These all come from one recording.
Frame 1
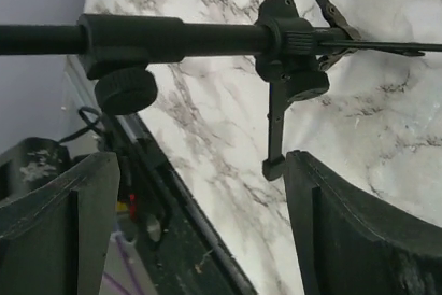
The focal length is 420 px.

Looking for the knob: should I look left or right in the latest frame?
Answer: Left.
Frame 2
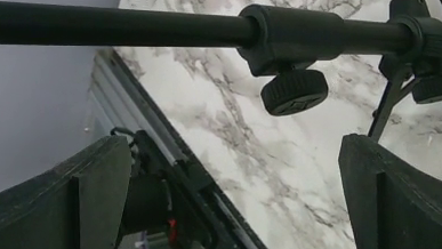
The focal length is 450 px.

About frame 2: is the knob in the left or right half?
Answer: Right.
